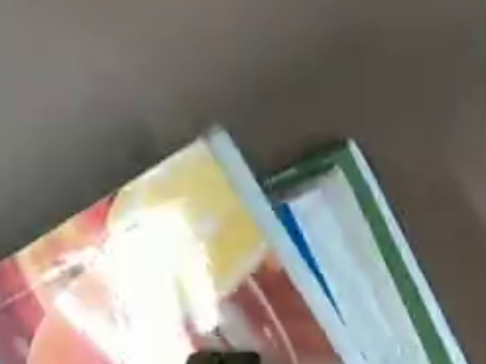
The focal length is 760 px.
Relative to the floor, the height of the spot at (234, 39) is 0 mm.
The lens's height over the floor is 200 mm.
